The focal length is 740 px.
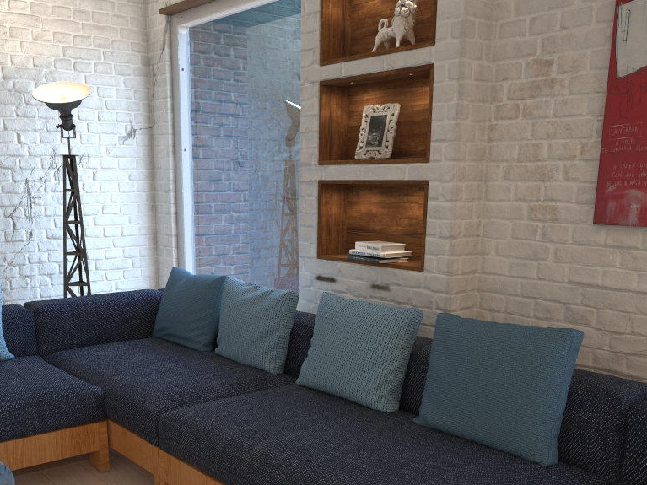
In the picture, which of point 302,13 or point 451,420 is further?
point 302,13

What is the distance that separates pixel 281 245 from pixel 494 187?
5.09 ft

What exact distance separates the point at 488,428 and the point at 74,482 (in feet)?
5.86

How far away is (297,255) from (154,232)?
4.80 feet

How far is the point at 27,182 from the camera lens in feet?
15.1

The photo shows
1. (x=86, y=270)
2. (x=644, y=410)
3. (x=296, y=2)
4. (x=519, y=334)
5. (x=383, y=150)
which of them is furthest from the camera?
(x=86, y=270)

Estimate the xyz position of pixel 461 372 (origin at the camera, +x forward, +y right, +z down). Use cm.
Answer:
(243, 46, 43)

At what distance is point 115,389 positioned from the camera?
3.07 m

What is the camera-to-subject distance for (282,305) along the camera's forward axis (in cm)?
329

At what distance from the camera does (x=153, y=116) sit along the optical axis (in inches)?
201

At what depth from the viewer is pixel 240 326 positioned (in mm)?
3411

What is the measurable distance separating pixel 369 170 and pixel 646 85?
3.80ft

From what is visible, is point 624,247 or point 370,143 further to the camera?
point 370,143

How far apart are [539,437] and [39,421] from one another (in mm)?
1946

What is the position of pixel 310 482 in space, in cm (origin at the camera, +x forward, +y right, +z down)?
(210, -3, 71)

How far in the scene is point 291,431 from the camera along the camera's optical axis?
2.44 metres

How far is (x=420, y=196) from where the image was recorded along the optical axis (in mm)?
3349

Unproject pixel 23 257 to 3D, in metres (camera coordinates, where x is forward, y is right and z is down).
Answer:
(4.59, -1.89, 0.09)

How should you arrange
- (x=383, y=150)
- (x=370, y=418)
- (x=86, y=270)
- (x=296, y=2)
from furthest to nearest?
1. (x=86, y=270)
2. (x=296, y=2)
3. (x=383, y=150)
4. (x=370, y=418)

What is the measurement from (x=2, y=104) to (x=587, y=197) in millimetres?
3413

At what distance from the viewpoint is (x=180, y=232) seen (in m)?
5.01

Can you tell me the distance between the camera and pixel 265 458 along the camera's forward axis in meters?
2.28

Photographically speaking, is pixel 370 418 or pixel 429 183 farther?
pixel 429 183
